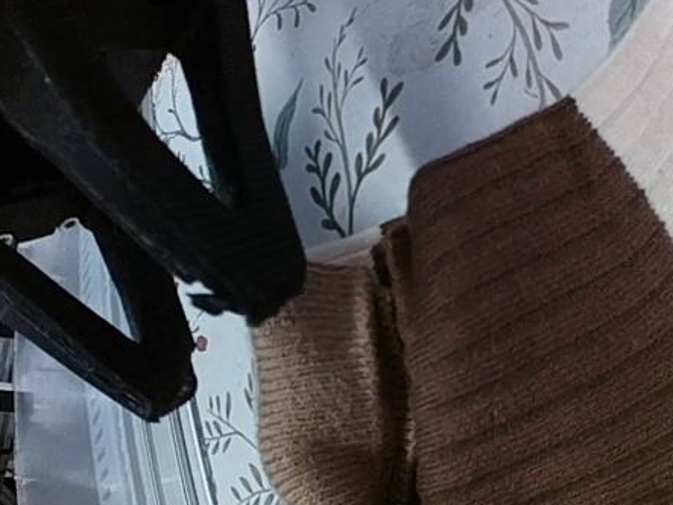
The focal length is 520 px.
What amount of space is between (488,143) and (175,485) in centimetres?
16.1

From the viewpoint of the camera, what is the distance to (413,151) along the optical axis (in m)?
0.113

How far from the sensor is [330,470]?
83 millimetres

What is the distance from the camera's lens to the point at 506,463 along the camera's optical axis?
7.0 centimetres

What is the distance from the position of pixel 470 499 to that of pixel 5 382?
2.483ft

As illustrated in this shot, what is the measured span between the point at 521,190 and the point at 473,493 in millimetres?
49

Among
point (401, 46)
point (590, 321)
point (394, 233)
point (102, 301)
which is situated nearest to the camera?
point (590, 321)

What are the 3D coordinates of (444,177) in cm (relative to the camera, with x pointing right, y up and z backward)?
(2.0, 1.4, -9.3)

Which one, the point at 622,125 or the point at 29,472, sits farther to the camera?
the point at 29,472

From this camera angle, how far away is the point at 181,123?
227 mm

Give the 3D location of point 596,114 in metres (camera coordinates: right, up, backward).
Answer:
(0.045, 0.024, -0.080)

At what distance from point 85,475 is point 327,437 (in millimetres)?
250

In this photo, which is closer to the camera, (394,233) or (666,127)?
(666,127)

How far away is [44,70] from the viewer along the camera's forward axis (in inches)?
2.35

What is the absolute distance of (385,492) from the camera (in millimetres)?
84

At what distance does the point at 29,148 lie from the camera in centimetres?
10.9

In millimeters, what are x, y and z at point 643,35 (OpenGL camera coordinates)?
(53, 38, -74)

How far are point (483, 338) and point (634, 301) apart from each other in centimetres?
2.4

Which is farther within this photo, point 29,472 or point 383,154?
point 29,472

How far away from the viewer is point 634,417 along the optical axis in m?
0.061

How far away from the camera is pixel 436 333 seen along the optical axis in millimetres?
85

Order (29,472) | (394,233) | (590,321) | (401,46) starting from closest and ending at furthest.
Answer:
(590,321)
(394,233)
(401,46)
(29,472)
